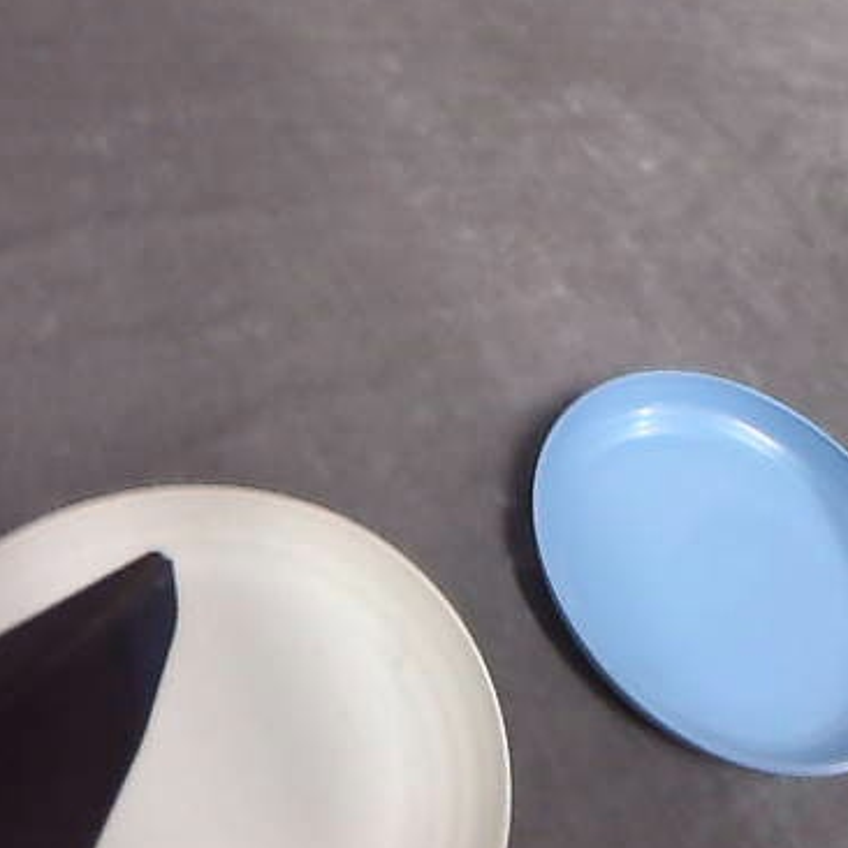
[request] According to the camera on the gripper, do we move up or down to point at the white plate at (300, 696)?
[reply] down
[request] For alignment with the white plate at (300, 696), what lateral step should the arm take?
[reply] 9.7 centimeters left
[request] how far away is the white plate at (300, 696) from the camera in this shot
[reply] 37.8 centimeters
